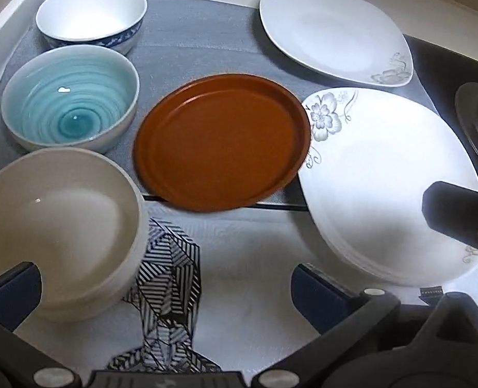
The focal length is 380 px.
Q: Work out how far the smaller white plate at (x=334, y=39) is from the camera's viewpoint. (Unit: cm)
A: 46.4cm
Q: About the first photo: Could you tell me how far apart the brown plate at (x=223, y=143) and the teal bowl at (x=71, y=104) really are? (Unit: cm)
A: 15.5cm
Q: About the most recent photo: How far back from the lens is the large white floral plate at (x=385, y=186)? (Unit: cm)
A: 33.2cm
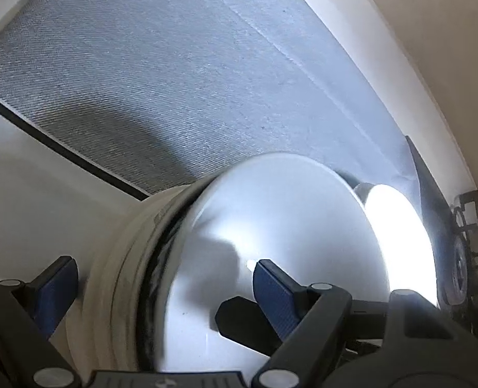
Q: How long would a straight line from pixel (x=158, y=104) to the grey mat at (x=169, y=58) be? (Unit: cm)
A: 4.2cm
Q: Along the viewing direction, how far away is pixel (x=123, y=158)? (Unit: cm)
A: 21.0cm
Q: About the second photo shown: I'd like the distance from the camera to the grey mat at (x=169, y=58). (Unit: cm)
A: 25.3cm
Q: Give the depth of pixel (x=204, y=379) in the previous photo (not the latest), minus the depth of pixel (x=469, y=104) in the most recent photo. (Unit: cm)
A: -55.1cm
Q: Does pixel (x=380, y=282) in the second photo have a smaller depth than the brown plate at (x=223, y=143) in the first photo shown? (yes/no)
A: yes
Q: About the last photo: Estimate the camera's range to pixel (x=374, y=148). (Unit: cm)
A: 46.7cm
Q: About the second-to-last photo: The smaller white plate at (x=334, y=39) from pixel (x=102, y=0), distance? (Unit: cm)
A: 29.3cm
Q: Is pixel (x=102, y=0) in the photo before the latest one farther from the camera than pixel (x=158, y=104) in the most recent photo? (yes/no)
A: yes
